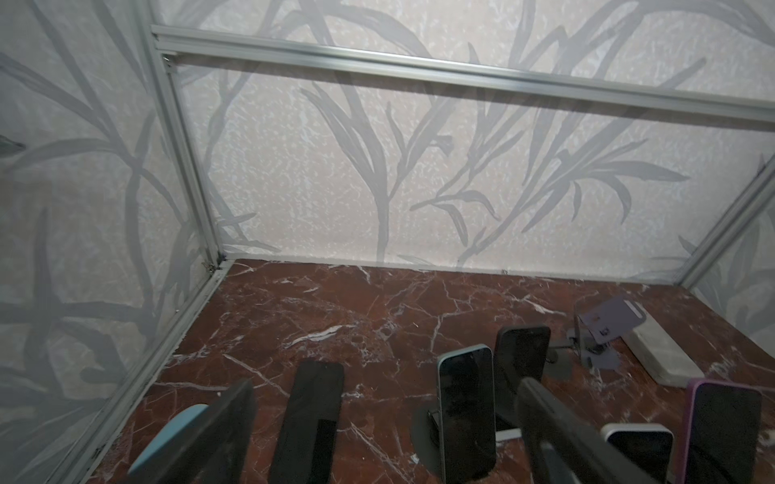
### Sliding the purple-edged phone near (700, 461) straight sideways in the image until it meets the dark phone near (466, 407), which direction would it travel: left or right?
Left.

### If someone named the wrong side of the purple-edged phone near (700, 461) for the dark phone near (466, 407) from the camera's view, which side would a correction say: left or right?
Left.

